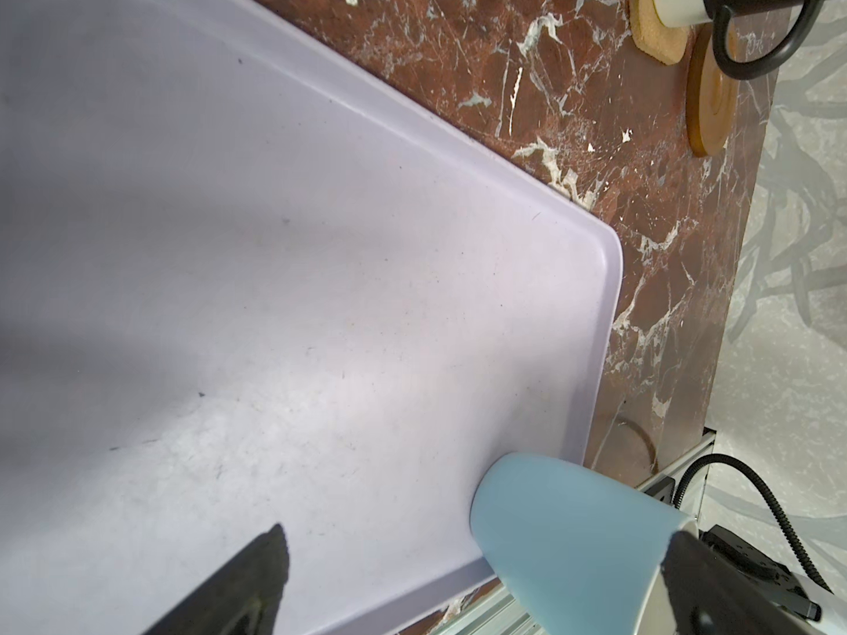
State the lateral offset of the light blue cup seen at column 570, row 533 with respect to the gripper tips. (Unit: mm) right: 48 millimetres
Tell me how far into the scene the light blue cup sits, measured from the camera. (Unit: mm) 188 millimetres
